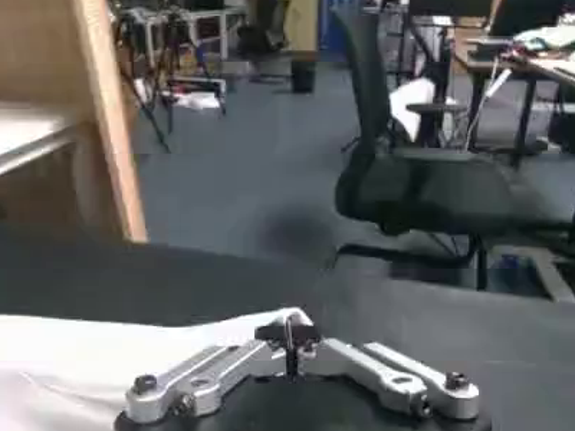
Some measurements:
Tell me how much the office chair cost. The photo doesn't show what the chair cost, so I can't tell.
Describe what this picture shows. A metal gripper is at a white cloth on a dark surface, with a black office chair, desks and tripods in the cluttered room behind.
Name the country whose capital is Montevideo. Uruguay
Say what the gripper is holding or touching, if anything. The gripper's closed tips seem to be pinching or touching the edge of a white cloth.
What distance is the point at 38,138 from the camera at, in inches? The distance between the lens and the point at 38,138 is 37.9 inches.
